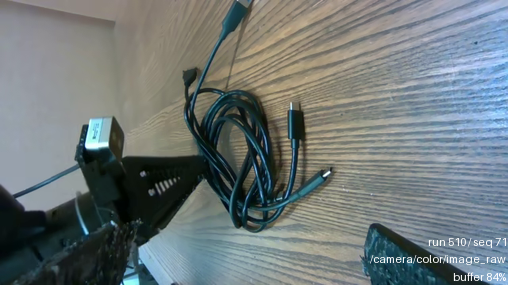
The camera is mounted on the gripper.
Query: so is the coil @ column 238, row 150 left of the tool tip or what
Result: yes
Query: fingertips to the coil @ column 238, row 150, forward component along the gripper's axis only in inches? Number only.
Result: 7.2
